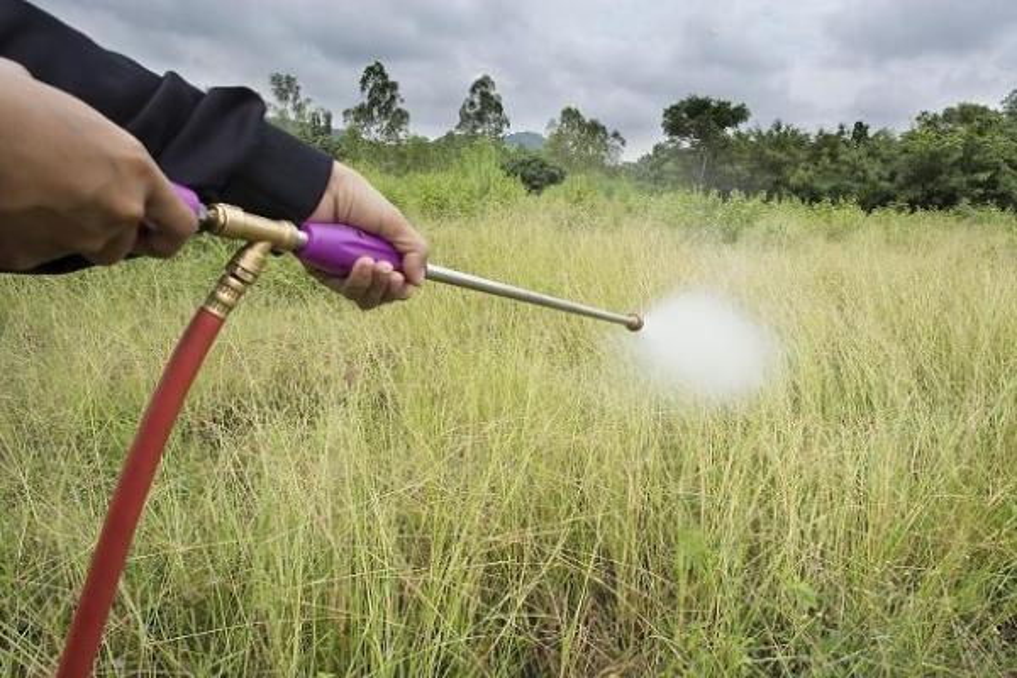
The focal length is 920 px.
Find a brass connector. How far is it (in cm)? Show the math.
Position in the image: (251, 227)
Opposite edges: (205, 216), (305, 241)
Apparent size = sqrt((305 - 205)**2 + (241 - 216)**2) = 103 px
Actual size ~ 7.0 cm
Depth = focal length * actual size / apparent size = 920 * 7.0 / 103 = 62.5 cm
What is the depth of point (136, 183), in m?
0.546
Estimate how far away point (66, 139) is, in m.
0.522
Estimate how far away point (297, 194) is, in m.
0.829
